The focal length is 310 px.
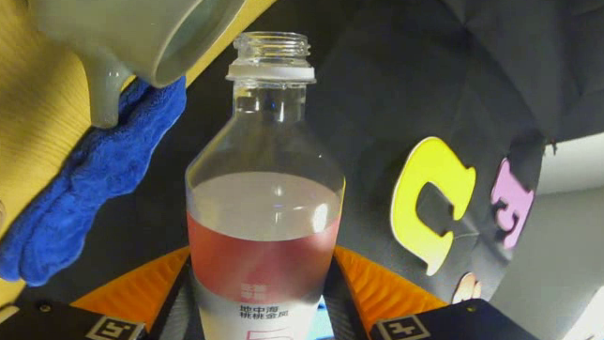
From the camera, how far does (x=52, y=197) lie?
20.5 centimetres

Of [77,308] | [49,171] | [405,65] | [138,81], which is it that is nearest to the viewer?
[77,308]

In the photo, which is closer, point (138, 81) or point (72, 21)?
point (72, 21)

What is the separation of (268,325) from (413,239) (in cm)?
59.7

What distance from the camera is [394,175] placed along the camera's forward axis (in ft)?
2.13

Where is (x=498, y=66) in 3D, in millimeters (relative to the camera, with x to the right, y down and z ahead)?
(590, -301, 688)

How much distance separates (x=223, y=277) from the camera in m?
0.10

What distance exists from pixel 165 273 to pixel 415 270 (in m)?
0.68

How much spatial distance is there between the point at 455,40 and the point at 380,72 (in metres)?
0.26

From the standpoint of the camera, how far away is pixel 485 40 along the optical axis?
646mm

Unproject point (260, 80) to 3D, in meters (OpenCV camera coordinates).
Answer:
(-0.013, -0.033, 0.093)

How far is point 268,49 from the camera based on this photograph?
0.285 ft

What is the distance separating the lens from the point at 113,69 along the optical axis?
0.08 meters

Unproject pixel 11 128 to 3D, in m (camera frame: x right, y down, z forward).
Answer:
(-0.167, -0.018, 0.111)

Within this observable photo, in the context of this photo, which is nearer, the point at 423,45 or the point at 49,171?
the point at 49,171

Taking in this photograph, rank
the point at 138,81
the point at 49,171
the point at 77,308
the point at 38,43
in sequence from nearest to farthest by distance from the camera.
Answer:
the point at 77,308, the point at 38,43, the point at 49,171, the point at 138,81

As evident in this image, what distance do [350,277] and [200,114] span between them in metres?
0.47

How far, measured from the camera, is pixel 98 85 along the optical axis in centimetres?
8.2

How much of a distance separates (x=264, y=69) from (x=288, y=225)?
57mm

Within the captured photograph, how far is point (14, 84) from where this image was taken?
0.09 metres

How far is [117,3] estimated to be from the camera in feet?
0.21

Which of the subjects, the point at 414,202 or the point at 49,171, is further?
the point at 414,202

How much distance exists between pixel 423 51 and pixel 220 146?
0.70 m
